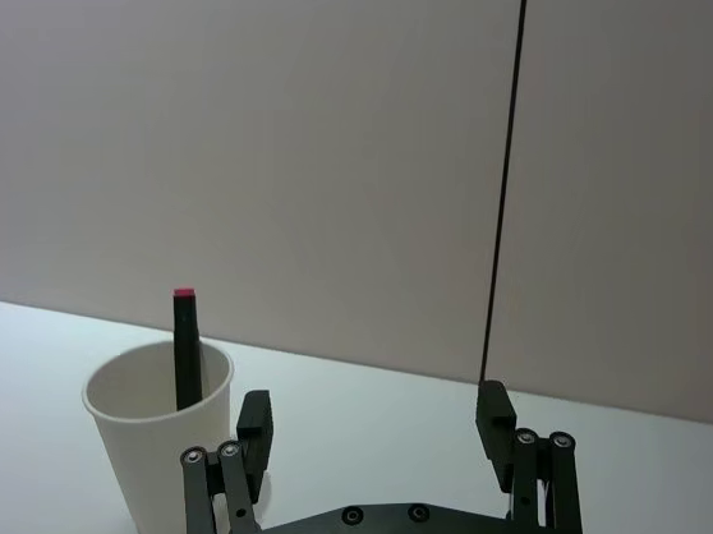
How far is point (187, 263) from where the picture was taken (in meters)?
0.55

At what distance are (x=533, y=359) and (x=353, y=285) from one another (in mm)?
188

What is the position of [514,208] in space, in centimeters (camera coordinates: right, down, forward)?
(13.6, -5.0, 43.1)

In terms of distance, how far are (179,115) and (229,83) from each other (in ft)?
0.21

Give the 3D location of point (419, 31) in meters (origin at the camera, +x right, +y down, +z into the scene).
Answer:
(0.051, -0.190, 0.399)

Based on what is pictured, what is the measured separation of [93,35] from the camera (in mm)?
479

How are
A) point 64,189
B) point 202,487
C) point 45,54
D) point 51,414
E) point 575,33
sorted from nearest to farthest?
1. point 202,487
2. point 575,33
3. point 51,414
4. point 45,54
5. point 64,189

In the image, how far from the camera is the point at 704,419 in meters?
0.45

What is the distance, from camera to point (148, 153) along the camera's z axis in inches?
20.24

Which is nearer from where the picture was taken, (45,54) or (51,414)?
(51,414)

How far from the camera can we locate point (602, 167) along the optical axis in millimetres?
397

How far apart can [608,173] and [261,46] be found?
12.35 inches

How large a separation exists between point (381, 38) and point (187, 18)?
182 mm

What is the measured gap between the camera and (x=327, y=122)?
45.0cm

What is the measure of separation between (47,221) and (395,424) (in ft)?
1.51

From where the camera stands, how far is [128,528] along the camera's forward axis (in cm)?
35.5

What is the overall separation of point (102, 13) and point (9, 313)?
1.252 feet

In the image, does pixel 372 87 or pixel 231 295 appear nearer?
pixel 372 87

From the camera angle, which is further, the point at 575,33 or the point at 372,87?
the point at 372,87

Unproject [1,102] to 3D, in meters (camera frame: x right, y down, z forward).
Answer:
(-0.381, -0.177, 0.536)

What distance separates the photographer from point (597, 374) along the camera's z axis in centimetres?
46.7

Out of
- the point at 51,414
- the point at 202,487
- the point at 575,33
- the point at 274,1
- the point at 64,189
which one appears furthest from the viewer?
the point at 64,189

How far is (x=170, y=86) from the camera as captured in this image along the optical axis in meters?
0.48
